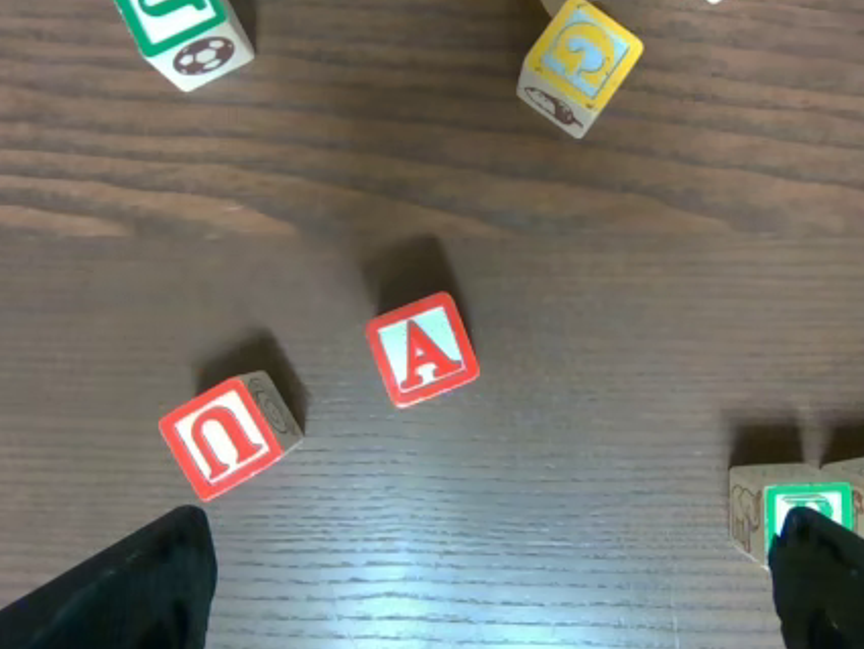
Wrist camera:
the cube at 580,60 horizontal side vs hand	right
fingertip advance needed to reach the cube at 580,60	160 mm
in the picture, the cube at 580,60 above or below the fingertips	above
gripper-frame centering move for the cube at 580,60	right by 31 mm, up by 51 mm
